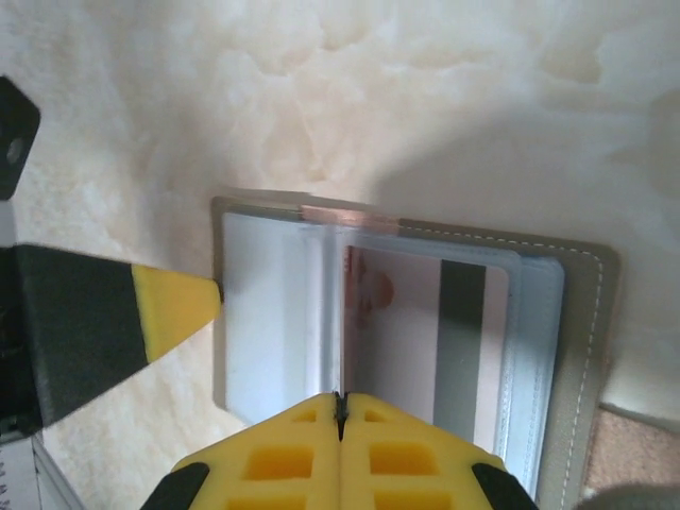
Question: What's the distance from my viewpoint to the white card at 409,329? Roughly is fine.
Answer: 12cm

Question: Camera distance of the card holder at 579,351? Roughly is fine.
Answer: 10cm

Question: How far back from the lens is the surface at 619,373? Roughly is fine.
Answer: 10cm

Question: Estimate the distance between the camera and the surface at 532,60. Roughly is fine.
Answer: 10cm

